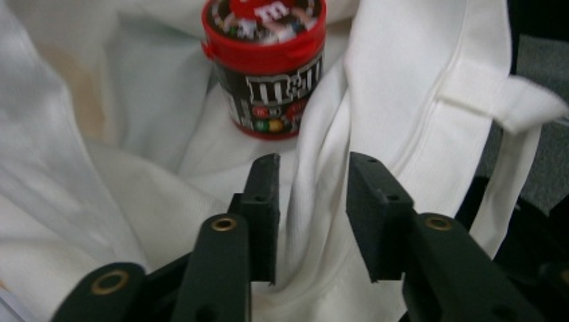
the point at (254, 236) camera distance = 77 millimeters.
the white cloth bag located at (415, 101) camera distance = 164 millimeters.
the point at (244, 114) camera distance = 176 millimeters.
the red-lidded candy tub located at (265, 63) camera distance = 139 millimeters.
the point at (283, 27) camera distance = 136 millimeters.
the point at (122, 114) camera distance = 170 millimeters.
